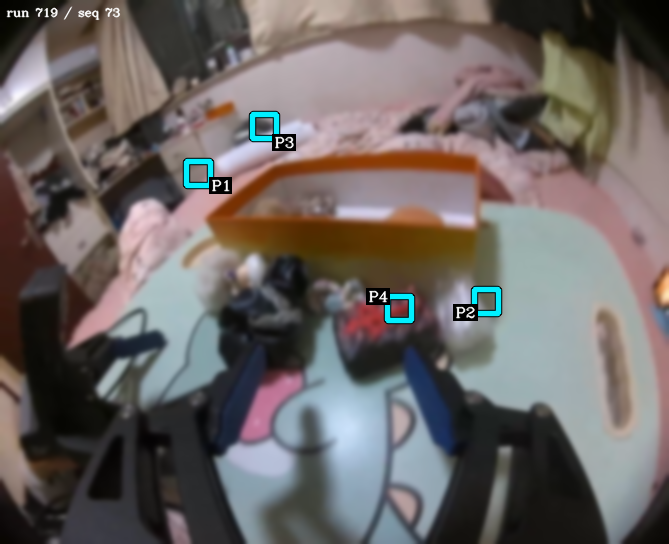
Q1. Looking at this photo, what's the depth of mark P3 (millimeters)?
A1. 1277

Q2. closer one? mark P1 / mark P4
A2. mark P4

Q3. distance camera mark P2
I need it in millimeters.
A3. 154

